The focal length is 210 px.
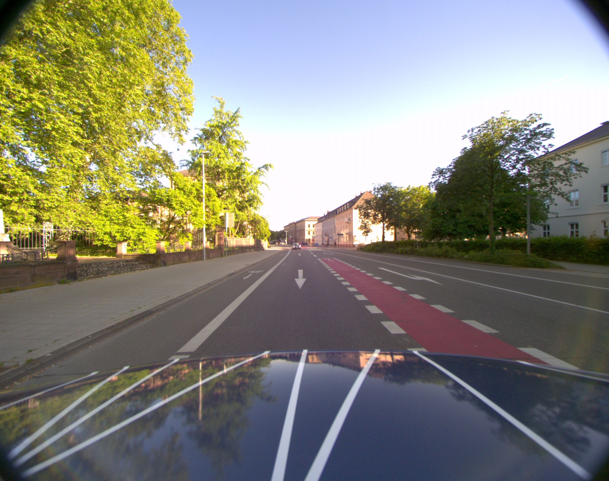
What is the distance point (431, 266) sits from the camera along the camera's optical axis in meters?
13.3

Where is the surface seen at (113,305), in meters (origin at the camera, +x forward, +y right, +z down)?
(5.55, -4.98, 1.62)

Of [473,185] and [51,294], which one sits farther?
[473,185]

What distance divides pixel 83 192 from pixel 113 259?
1787cm

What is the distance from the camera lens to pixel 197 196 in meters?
17.6

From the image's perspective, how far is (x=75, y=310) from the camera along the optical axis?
5.13m

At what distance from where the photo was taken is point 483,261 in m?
14.8

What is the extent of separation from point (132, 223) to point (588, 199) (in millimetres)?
47292

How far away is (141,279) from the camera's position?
896 centimetres

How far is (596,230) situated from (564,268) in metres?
22.7

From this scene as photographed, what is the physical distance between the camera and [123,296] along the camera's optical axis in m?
6.40

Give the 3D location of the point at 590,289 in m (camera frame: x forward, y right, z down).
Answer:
(7.18, 9.58, 1.55)

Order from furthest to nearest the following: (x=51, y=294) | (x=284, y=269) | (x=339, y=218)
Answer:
1. (x=339, y=218)
2. (x=284, y=269)
3. (x=51, y=294)

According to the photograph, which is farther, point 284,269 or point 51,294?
point 284,269

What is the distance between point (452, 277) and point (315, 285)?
242 inches

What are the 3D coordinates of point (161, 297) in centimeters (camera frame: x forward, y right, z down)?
(633, -426, 163)

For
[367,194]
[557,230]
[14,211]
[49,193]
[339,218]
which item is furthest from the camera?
[339,218]

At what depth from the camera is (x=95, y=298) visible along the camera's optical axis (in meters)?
6.16

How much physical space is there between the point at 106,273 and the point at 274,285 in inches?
304

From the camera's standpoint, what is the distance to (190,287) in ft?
25.8

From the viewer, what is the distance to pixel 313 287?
25.0 ft

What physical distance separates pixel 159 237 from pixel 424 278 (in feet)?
64.1

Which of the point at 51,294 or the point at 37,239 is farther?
the point at 37,239
